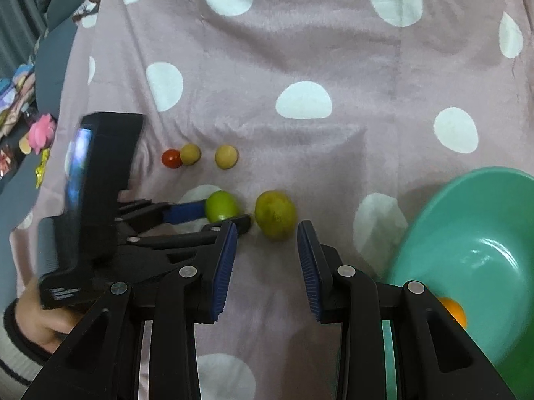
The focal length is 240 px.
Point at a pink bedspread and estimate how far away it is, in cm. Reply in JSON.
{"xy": [372, 54], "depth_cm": 24.0}
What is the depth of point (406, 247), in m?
0.10
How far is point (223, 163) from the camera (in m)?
0.27
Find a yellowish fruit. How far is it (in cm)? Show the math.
Location: (275, 210)
Opposite edges: (275, 190), (275, 240)
Size in pixels = 240 − 190 = 50 px
True size ≈ 4.4 cm
Depth = focal length × true size ÷ size in pixels = 240 × 4.4 ÷ 50 = 21.1 cm
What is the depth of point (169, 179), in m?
0.29
